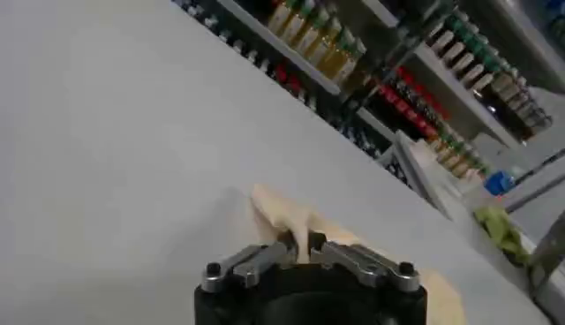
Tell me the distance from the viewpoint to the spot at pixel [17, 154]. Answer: about 18 cm
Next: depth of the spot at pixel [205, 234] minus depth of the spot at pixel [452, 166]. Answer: about -133 cm
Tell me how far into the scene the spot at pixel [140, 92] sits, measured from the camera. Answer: about 30 cm
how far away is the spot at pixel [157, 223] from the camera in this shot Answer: about 21 cm
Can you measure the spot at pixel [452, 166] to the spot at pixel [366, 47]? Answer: about 79 cm
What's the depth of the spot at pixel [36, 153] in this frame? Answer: about 19 cm
